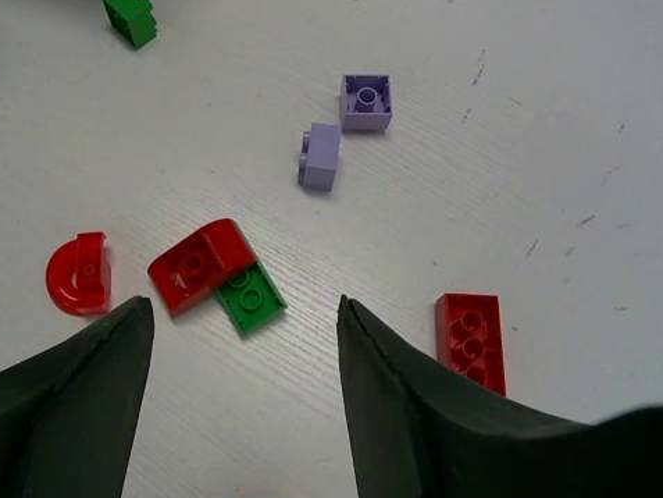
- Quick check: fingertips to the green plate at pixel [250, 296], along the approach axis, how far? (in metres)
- ~0.106 metres
